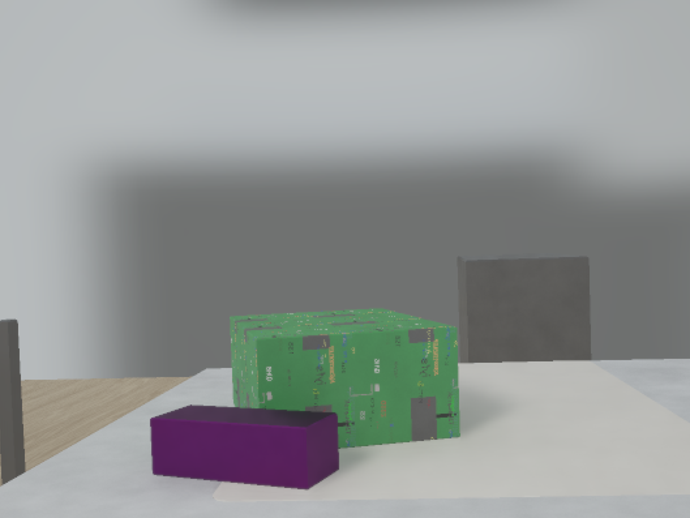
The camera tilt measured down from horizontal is 1 deg.
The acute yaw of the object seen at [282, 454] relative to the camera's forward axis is 66 deg.
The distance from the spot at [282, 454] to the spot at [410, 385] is 12.5 cm.
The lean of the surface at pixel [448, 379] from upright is 0 deg.
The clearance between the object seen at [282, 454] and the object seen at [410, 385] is 1.6 cm.
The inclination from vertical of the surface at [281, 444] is 0 deg.
